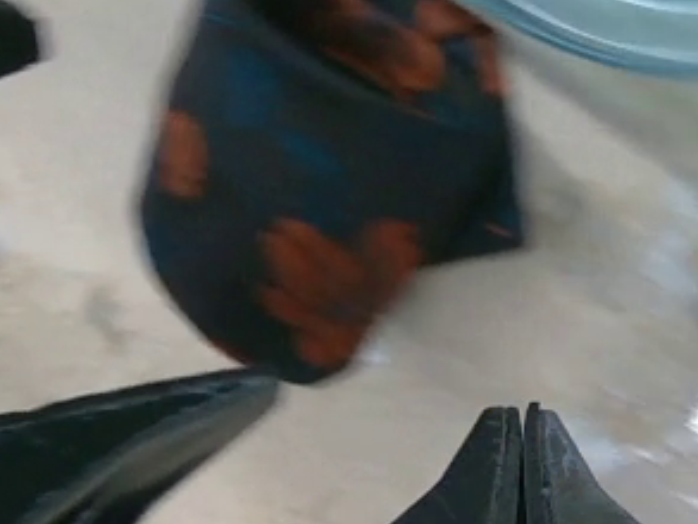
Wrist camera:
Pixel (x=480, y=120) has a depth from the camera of 22.8 cm.
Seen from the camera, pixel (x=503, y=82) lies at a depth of 23.8 cm.
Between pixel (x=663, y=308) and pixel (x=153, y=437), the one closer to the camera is pixel (x=153, y=437).
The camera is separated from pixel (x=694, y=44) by 13.7 cm.
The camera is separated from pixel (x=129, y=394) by 14.0 cm.
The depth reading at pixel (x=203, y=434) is 15.1 cm.
